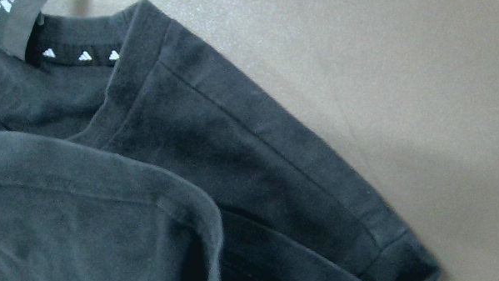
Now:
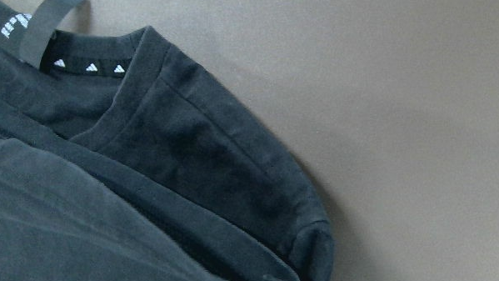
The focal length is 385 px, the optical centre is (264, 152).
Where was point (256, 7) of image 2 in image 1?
out of view
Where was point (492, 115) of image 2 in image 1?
out of view
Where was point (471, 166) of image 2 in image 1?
out of view
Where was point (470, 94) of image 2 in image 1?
out of view
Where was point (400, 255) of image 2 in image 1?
out of view
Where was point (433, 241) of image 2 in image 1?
out of view
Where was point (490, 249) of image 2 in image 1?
out of view
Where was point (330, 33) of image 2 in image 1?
out of view
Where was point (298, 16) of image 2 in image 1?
out of view
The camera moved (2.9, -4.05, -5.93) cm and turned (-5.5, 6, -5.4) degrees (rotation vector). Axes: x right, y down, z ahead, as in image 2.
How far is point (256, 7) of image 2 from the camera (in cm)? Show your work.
In image 1: out of view, so can't triangulate
Depth ≈ 21.5 cm
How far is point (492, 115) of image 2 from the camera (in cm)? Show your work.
In image 1: out of view, so can't triangulate
Depth ≈ 19.4 cm
